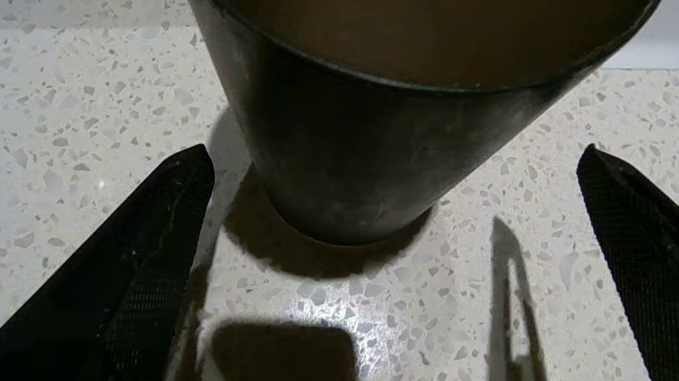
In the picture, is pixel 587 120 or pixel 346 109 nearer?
pixel 346 109

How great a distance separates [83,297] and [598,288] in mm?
157

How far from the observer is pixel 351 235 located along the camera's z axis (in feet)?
0.477

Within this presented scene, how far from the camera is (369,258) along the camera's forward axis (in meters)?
0.165

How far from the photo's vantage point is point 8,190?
0.533 ft

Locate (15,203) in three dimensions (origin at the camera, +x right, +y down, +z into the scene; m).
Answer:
(-0.102, 0.004, 0.161)

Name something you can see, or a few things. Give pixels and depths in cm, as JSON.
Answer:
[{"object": "dark cup", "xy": [356, 135], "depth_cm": 7.3}]

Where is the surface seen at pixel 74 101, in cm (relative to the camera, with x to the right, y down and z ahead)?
(-9.1, -3.0, 17.5)

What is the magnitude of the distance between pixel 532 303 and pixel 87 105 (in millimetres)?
165

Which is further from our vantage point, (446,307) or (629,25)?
(446,307)

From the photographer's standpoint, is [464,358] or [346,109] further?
[464,358]

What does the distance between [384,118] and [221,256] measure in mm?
109

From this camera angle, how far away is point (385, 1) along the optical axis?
0.139 m

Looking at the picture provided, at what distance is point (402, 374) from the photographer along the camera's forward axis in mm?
153

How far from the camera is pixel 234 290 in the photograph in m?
0.158

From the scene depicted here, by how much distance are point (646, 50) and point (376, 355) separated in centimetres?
37.1

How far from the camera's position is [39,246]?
157 mm

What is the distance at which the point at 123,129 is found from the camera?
0.567 ft
